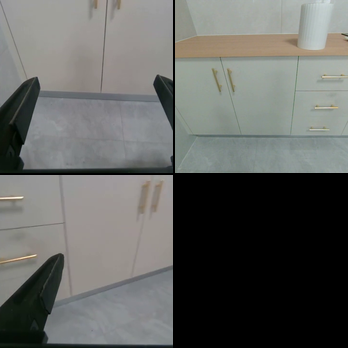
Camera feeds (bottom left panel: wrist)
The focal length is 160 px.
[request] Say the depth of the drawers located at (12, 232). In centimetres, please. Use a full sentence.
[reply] Looking through the camera, the drawers located at (12, 232) is about 61.3 cm away.
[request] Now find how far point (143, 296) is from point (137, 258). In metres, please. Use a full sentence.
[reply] The actual distance between point (137, 258) and point (143, 296) is close to 0.277 m.
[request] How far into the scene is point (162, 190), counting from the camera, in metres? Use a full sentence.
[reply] The estimated depth of point (162, 190) from the camera is 0.741 m.
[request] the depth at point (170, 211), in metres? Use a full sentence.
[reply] The distance between the lens and point (170, 211) is 0.848 m.
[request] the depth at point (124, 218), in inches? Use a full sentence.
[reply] Point (124, 218) is at a depth of 30.0 in.
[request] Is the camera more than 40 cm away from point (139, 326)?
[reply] yes
